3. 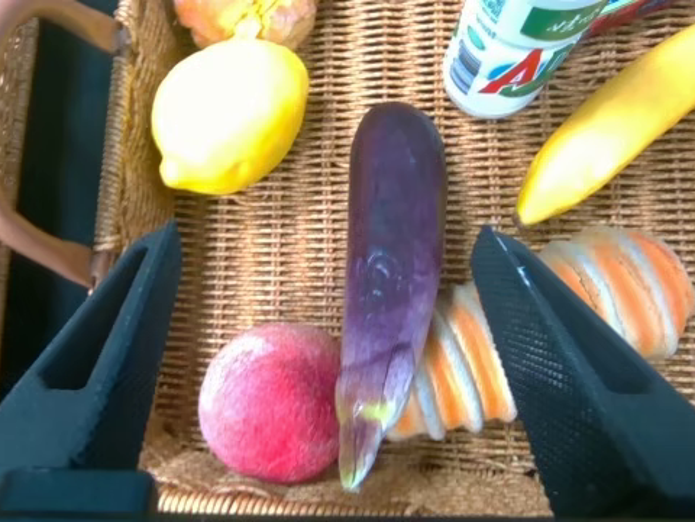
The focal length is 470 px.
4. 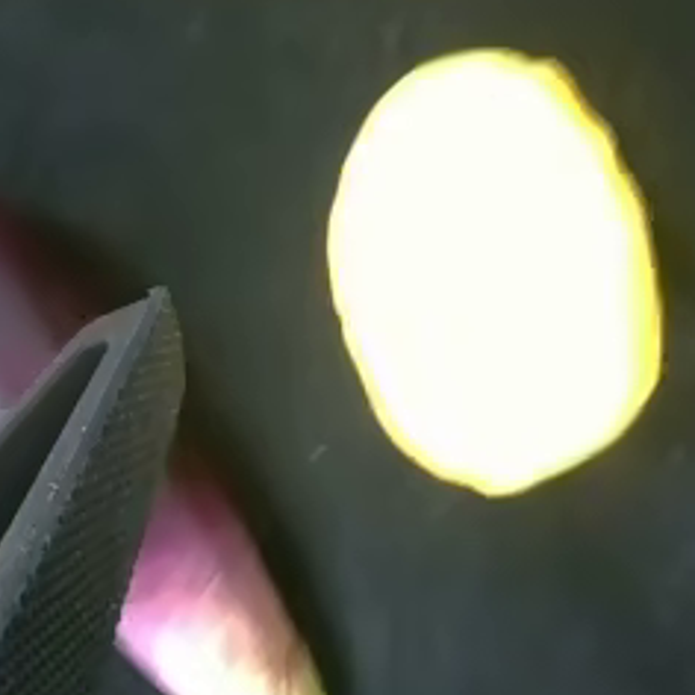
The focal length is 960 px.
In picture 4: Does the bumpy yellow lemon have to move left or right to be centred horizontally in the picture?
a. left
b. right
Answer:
a
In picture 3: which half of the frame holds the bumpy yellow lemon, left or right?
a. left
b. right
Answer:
a
